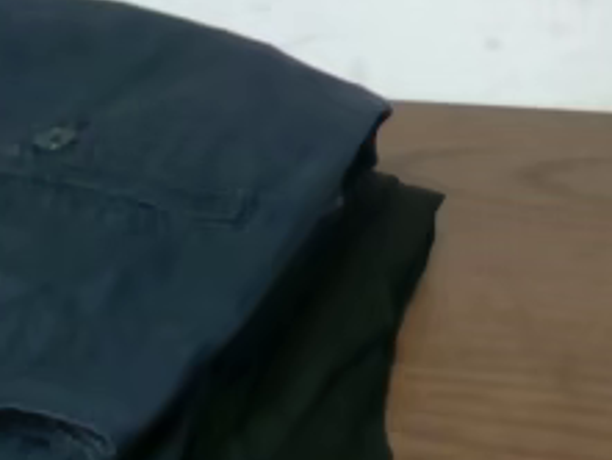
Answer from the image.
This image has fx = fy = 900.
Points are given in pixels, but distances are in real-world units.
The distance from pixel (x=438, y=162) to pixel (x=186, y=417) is 31.1 centimeters.
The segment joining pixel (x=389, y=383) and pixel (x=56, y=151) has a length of 15.3 centimeters.
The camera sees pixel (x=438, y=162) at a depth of 52.7 centimeters.
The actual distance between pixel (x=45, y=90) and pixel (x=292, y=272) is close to 11.3 centimeters.
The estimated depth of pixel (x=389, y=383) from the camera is 36.1 centimeters.
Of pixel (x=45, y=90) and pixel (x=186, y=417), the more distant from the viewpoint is pixel (x=45, y=90).
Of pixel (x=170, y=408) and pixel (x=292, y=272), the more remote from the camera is pixel (x=292, y=272).
